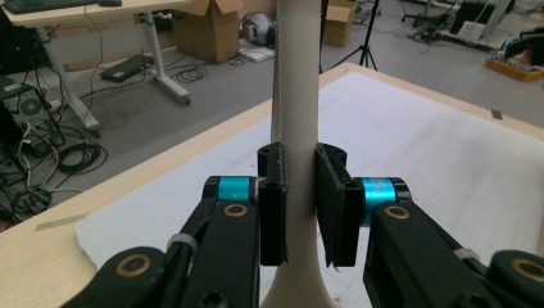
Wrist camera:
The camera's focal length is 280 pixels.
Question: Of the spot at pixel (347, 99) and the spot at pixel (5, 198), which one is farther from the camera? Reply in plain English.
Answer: My answer is the spot at pixel (5, 198).

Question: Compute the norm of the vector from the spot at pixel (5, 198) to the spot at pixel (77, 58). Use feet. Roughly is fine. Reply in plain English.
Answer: They're about 3 ft apart.

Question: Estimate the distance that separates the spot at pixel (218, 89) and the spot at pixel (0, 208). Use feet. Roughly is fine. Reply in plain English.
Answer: My estimate is 5 ft.

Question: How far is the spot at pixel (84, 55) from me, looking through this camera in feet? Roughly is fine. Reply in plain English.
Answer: Roughly 5 ft.

